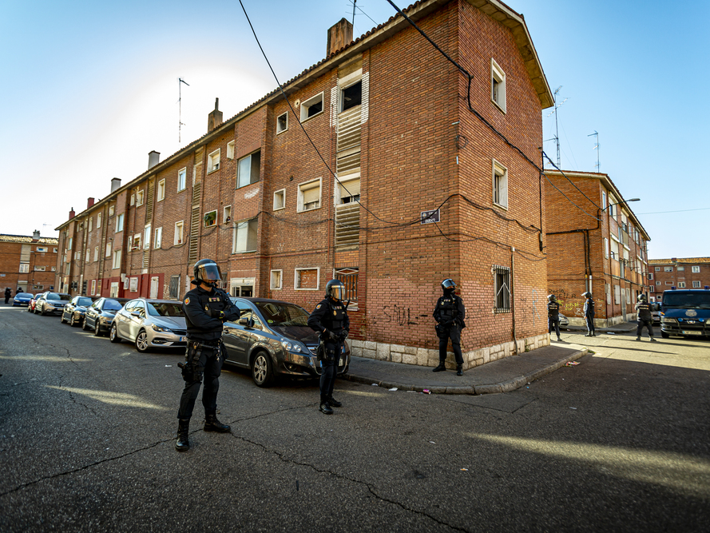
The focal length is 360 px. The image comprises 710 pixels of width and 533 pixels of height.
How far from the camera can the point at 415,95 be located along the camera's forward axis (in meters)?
9.31

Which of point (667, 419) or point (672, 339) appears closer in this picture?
point (667, 419)

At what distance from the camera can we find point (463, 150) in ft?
28.0

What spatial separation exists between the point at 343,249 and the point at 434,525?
879 centimetres

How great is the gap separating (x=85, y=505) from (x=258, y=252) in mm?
11412

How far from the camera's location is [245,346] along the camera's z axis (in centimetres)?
691

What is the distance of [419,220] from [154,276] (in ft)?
61.7

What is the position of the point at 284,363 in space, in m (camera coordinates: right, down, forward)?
(-1.18, 1.65, 6.16)

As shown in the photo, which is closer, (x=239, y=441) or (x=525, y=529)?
(x=525, y=529)

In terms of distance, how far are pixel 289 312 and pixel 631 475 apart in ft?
19.7

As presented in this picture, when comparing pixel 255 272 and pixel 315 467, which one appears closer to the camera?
pixel 315 467

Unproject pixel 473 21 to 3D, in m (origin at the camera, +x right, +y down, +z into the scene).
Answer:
(3.09, -6.39, 9.35)

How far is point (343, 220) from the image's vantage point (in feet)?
36.3

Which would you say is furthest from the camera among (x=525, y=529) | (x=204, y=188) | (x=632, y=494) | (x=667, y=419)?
(x=204, y=188)

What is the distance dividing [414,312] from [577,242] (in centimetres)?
1824

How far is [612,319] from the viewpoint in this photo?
76.5ft

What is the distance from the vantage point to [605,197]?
23349mm

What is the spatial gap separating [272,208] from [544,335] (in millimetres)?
10705

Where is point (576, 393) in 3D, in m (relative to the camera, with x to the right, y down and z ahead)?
(3.87, 2.22, 6.20)

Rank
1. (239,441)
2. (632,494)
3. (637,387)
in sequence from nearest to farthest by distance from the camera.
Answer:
(632,494) → (239,441) → (637,387)

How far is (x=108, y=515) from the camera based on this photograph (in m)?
2.50

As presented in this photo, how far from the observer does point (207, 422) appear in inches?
162

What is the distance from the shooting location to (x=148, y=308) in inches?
403
